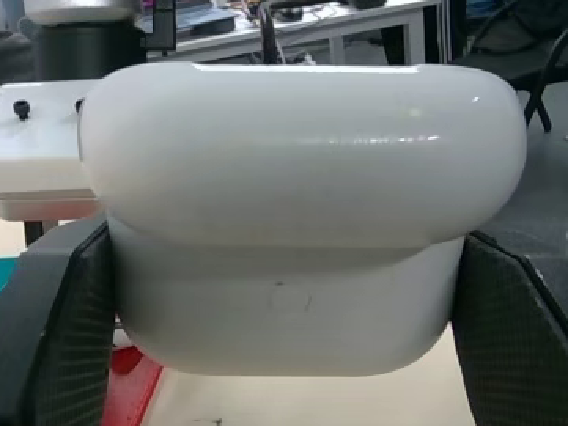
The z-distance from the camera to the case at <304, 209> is 0.073 m.
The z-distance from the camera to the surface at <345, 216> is 0.074 m.
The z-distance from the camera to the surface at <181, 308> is 0.089 m.
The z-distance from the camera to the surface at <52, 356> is 0.064 m.
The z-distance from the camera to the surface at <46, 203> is 0.229 m.
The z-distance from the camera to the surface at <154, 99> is 0.073 m.
